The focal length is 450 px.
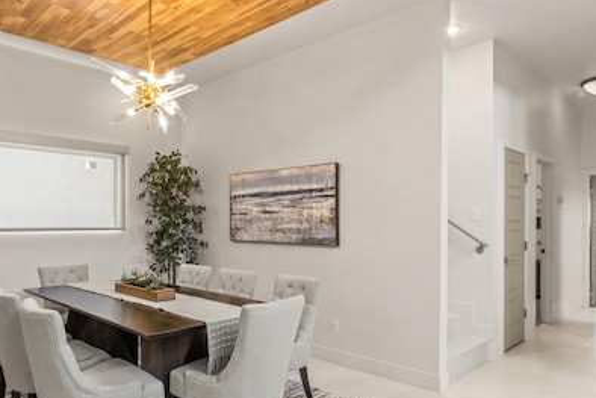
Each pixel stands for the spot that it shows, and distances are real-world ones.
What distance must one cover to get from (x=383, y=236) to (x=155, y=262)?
3.04m

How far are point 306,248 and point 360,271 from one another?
0.69 meters

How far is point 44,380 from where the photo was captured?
2.04 m

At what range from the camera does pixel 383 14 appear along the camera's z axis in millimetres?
4026

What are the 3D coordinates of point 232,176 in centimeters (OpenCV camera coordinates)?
(-81, -27, 540)

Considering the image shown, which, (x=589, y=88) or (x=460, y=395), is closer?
(x=460, y=395)

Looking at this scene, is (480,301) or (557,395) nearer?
(557,395)

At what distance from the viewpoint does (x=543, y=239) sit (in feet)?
20.3

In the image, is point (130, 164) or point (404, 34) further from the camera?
point (130, 164)

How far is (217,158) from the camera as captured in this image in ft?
18.6

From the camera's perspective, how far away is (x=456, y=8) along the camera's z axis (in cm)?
395

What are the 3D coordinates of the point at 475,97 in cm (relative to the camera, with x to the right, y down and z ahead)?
(176, -100, 468)

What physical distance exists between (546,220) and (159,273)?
17.0ft

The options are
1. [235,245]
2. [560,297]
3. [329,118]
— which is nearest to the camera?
[329,118]

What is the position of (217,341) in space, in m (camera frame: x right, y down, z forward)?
(-0.46, 0.81, 2.46)

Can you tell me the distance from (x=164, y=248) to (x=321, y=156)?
7.61 ft

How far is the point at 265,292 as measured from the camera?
4.95 metres

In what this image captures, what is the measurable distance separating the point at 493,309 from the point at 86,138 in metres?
4.82

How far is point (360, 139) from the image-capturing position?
4191 mm

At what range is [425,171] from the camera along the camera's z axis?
375cm

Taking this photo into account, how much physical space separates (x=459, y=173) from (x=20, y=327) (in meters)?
4.12

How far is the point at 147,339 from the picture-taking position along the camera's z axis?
2.42 metres

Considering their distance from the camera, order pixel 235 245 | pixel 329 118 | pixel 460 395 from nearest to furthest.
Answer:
pixel 460 395 → pixel 329 118 → pixel 235 245
